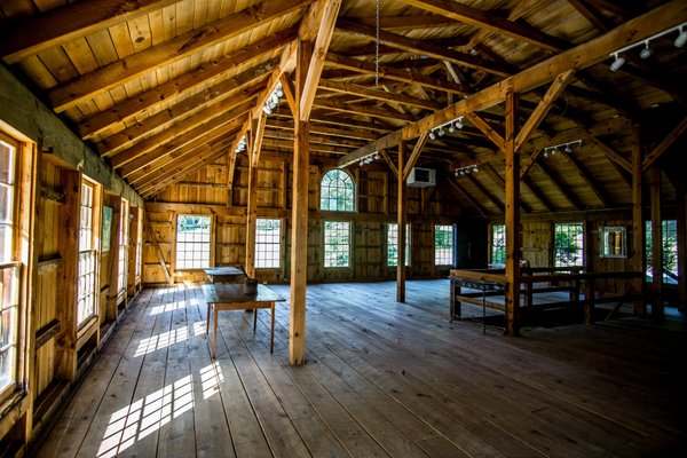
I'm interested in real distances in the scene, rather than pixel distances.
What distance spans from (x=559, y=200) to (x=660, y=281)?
447 centimetres

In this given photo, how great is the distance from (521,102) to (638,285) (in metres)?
4.00

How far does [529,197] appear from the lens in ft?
36.9

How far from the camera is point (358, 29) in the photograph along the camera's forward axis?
4492mm

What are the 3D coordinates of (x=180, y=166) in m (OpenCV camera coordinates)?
(-3.55, -1.36, 7.82)

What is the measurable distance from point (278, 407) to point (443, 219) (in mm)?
11036

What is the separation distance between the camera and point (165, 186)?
9039mm

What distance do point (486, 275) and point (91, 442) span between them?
509 centimetres

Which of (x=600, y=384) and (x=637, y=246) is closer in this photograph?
(x=600, y=384)

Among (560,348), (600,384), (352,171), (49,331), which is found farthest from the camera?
(352,171)

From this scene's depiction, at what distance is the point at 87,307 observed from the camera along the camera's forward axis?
13.5 ft

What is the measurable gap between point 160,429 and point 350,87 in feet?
17.9

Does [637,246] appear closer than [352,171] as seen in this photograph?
Yes

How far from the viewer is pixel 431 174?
11.3 metres

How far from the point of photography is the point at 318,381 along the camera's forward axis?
341cm

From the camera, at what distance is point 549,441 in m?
2.42

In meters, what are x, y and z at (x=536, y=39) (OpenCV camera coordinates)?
(2.41, -2.37, 4.49)

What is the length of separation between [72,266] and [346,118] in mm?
6470

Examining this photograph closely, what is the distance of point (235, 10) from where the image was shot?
2.98 metres

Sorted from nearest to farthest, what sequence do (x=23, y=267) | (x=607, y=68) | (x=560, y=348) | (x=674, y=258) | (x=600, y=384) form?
(x=23, y=267)
(x=600, y=384)
(x=560, y=348)
(x=607, y=68)
(x=674, y=258)

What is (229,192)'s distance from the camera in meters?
10.2

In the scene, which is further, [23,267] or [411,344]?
[411,344]

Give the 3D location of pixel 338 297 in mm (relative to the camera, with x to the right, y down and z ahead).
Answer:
(-121, 1601, 8438)
